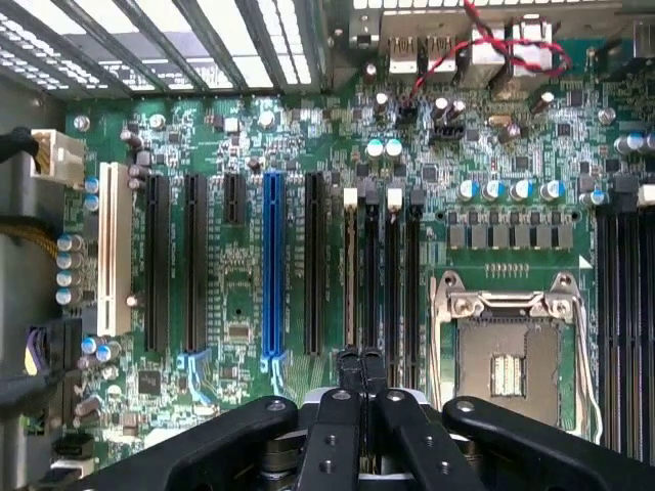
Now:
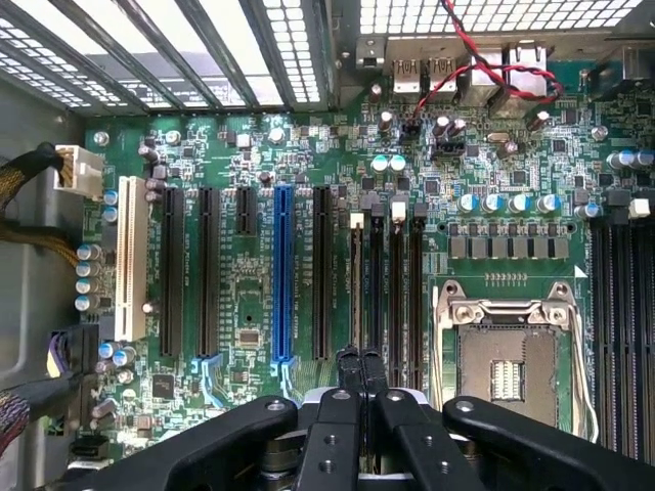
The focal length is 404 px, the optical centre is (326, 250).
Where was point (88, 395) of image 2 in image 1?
[71, 392]
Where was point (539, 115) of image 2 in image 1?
[544, 96]
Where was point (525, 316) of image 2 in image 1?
[527, 309]
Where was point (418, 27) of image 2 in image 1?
[415, 1]
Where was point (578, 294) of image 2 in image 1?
[583, 285]
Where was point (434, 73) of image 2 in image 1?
[432, 51]
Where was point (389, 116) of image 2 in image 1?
[385, 98]
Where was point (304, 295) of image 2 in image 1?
[296, 287]
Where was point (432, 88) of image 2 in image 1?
[430, 68]
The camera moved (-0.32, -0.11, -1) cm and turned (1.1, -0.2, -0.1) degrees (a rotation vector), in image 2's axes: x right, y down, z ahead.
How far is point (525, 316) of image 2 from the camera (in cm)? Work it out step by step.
Match in image 1: (527, 309)
Lens distortion: small
With the camera's turn undone = (527, 309) rotated by (-1.1, 0.2, 0.1) degrees = (529, 317)
Shift in x = 529 − 525 = 4 px, too small to triangulate
Estimated depth ≈ 20.6 cm
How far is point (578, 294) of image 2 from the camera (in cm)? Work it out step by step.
Match in image 1: (583, 285)
Lens distortion: small
With the camera's turn undone = (583, 285) rotated by (-1.1, 0.2, 0.1) degrees = (585, 293)
Shift in x = 585 − 578 = 7 px, too small to triangulate
Estimated depth ≈ 20.6 cm
